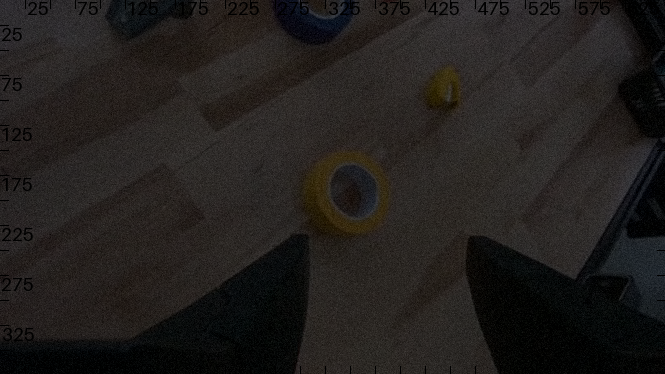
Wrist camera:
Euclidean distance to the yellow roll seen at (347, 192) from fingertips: 23 centimetres
